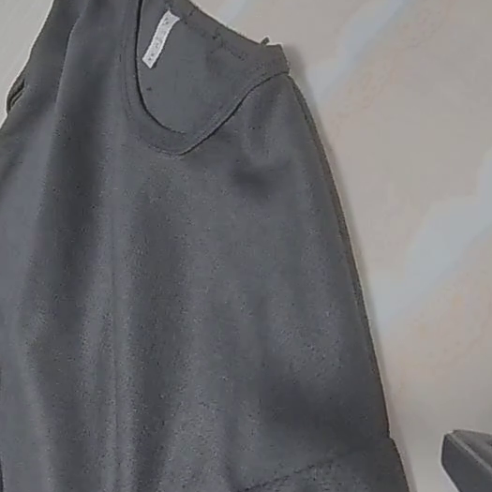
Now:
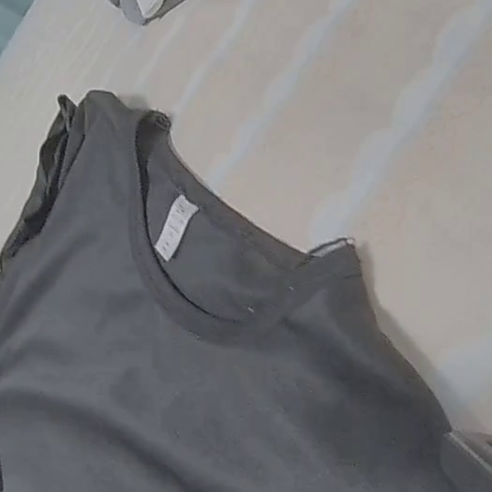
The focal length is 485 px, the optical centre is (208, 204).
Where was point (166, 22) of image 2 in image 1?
out of view
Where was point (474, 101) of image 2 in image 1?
out of view
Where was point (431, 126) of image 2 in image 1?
out of view
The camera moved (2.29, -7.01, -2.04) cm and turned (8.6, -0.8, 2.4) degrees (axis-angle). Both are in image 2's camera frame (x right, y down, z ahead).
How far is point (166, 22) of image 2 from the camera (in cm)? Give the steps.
In image 1: out of view, so can't triangulate
Depth: about 37.4 cm
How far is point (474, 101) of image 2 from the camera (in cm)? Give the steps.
In image 1: out of view, so can't triangulate
Depth: about 14.9 cm
